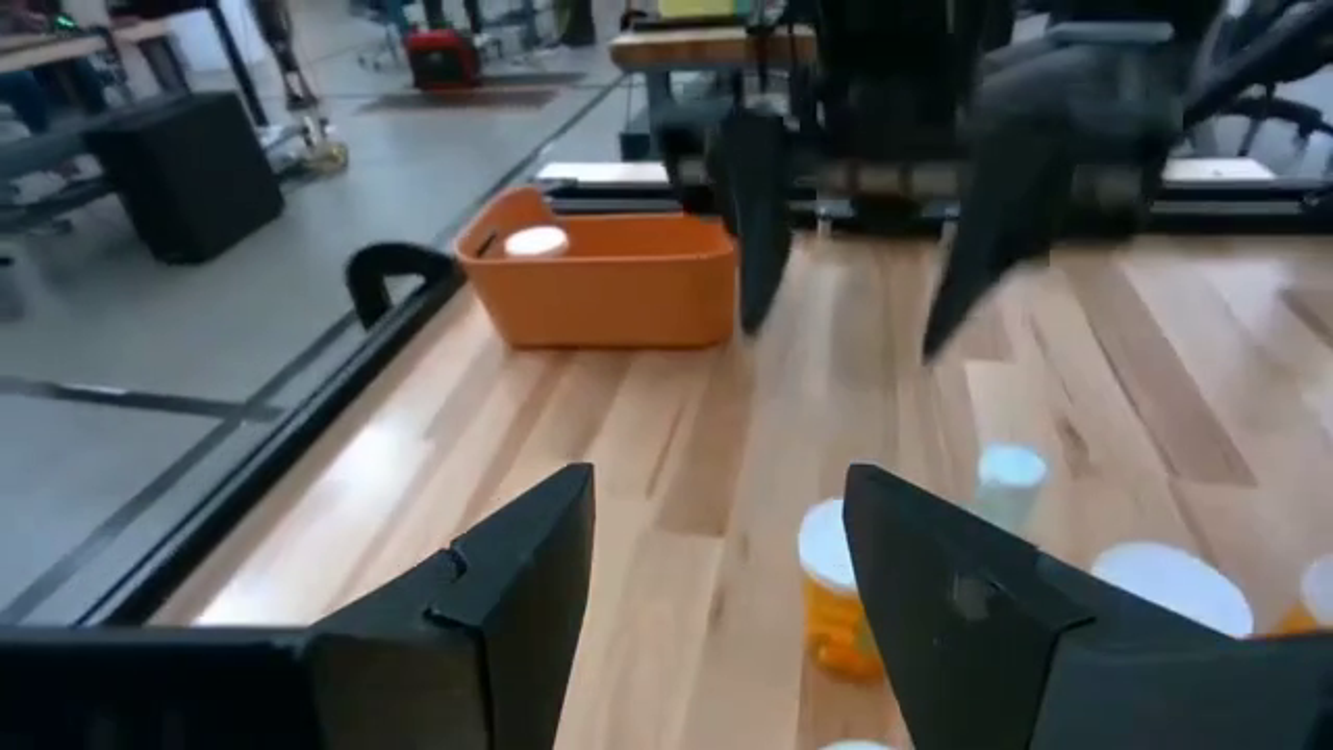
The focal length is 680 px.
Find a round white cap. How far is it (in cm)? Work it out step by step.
Pixel: (538, 240)
Edges: (504, 246), (568, 238)
Span in pixels = √((568 − 504)² + (246 − 238)²) = 64 px
Physical span ≈ 4.9 cm
Distance = focal length × physical span ÷ span in pixels = 680 × 4.9 ÷ 64 = 52.1 cm
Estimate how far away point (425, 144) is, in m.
3.848
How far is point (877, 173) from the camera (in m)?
0.269
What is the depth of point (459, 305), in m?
0.566
